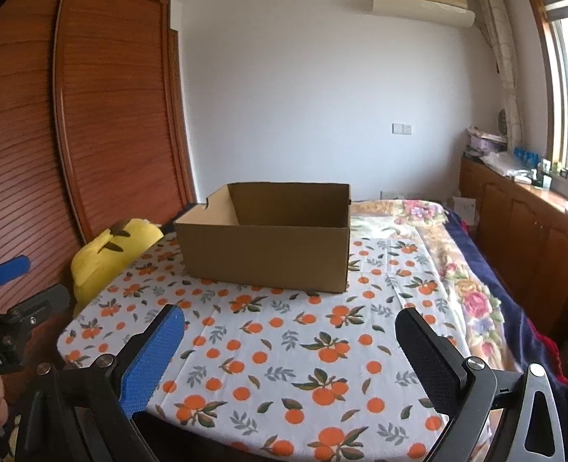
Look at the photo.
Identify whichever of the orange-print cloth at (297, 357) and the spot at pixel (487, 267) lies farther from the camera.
The spot at pixel (487, 267)
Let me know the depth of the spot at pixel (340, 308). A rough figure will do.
About 38 cm
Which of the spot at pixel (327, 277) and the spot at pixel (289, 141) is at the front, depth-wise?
The spot at pixel (327, 277)
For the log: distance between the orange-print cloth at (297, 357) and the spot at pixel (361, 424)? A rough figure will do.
About 12 cm
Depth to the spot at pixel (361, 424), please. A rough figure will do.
About 21 cm
